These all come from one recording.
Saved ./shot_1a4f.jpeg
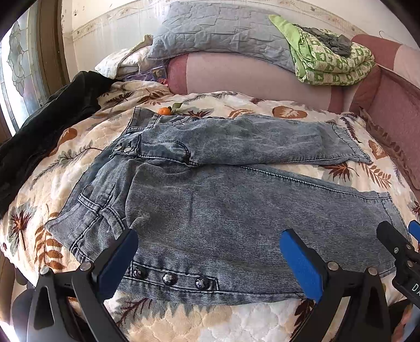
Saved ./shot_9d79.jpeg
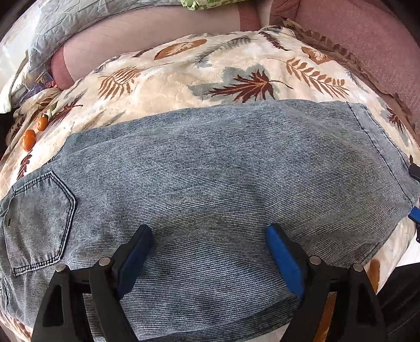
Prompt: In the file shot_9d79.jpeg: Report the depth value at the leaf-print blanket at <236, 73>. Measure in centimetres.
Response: 23.2

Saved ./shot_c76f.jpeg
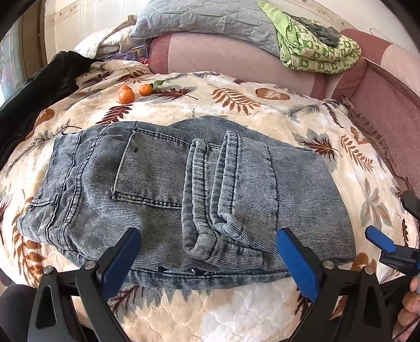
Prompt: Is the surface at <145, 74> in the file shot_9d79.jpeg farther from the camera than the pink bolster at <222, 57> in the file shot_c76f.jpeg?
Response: no

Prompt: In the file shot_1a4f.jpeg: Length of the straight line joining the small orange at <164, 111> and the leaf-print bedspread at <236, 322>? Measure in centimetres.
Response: 45.4

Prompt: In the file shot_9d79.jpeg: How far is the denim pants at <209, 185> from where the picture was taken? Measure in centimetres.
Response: 11.7

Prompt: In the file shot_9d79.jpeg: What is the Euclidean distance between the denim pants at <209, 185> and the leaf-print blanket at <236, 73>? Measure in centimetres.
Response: 20.6

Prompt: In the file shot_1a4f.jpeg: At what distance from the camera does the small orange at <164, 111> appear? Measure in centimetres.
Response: 41.3

